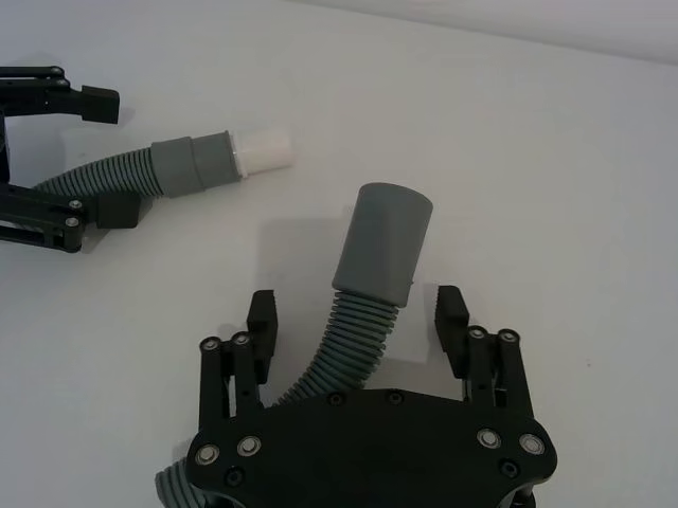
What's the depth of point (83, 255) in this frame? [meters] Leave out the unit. 0.17
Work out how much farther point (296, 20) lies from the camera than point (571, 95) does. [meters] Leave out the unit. 0.04
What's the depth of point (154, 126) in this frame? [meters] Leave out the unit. 0.22
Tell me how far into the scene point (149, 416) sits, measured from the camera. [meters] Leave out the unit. 0.15
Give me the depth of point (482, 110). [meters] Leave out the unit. 0.22
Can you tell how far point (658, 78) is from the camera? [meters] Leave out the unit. 0.23
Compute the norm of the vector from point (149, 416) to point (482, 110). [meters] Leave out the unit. 0.21
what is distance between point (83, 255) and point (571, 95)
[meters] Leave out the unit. 0.25
